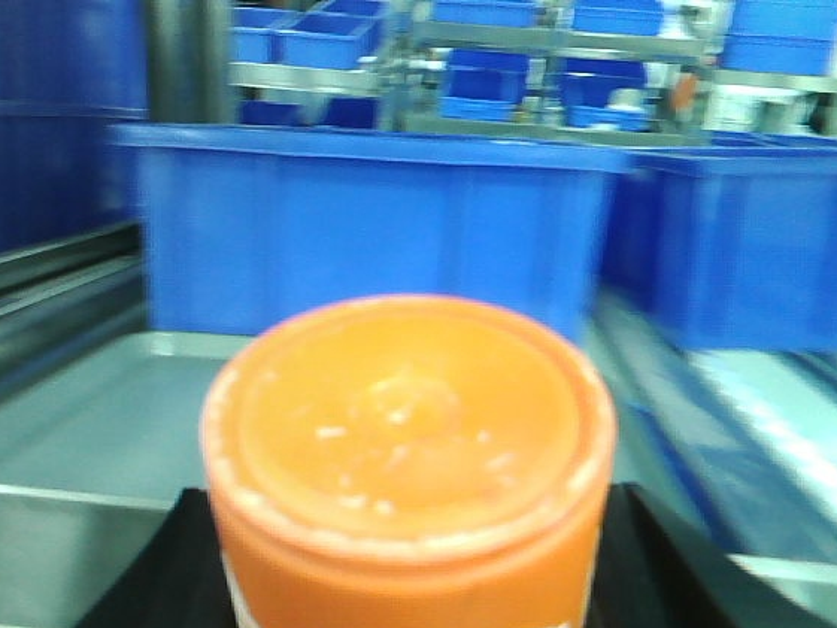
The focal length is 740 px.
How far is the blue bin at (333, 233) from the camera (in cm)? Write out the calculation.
Real span ~ 32.3 cm
Endpoints: (148, 227), (597, 242)
Span in the image = sqrt((597 - 148)**2 + (242 - 227)**2) = 449 px
Distance = focal length * real span / span in the image = 740 * 32.3 / 449 = 53.2 cm
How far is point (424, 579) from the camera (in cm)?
6.3
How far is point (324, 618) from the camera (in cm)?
6.2
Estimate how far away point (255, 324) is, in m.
0.54
